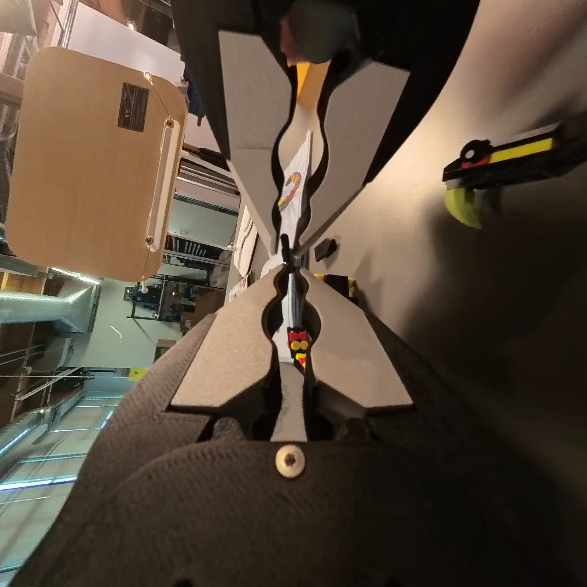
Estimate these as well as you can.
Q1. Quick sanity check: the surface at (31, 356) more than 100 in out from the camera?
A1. Yes.

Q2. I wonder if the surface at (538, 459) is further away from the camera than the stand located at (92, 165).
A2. No.

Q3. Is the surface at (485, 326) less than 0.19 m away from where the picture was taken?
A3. Yes.

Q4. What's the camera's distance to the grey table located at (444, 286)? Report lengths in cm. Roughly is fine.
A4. 12 cm.

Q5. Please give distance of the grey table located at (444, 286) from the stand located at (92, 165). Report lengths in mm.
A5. 532 mm.

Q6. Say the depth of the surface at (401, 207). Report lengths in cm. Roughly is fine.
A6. 15 cm.

